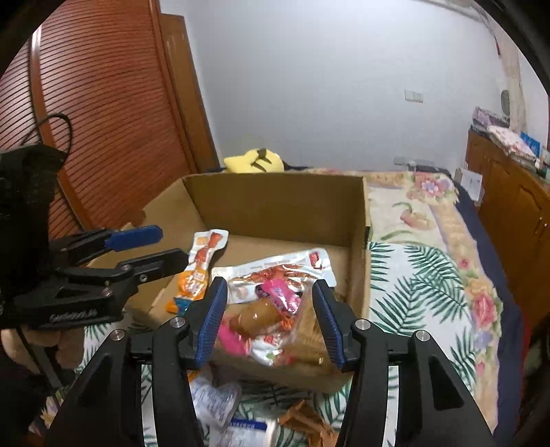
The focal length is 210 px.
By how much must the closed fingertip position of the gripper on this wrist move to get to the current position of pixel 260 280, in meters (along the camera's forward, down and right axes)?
(0.155, 0.034, -0.014)

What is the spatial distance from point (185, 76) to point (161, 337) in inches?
85.71

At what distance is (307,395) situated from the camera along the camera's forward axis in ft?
0.551

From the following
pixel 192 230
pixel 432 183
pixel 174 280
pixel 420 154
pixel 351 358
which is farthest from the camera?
pixel 420 154

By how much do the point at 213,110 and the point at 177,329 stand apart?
228.5cm

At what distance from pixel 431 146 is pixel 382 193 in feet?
3.829

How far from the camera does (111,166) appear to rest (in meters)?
0.675

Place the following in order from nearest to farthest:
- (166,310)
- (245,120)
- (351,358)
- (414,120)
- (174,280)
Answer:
(351,358) → (166,310) → (174,280) → (414,120) → (245,120)

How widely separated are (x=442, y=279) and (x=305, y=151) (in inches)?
73.04

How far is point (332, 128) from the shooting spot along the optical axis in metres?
1.666

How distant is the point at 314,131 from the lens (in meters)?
1.745

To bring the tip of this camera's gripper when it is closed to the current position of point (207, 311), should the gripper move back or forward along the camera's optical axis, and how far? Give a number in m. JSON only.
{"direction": "back", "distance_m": 0.045}

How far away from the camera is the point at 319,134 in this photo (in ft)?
5.739

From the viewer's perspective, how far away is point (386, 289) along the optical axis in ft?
0.827

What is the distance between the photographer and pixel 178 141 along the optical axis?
1021mm

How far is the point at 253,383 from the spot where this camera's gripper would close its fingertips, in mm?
148

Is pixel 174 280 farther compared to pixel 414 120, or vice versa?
pixel 414 120

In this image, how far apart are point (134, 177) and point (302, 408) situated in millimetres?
999

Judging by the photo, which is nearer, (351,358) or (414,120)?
(351,358)

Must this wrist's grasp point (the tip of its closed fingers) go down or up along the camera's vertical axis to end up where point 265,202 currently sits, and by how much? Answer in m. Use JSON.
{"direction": "up", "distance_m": 0.077}

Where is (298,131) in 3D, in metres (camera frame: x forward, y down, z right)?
(1.792, -0.893, 0.264)

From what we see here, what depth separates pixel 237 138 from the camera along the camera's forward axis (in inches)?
80.34

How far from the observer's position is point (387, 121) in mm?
1437

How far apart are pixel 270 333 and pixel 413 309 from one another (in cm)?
18.8

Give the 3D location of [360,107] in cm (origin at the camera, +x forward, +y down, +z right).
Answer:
(144.8, -101.7, 76.0)

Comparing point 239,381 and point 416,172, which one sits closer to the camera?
point 239,381

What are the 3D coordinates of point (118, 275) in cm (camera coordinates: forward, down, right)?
(10.3, 2.9, -9.2)
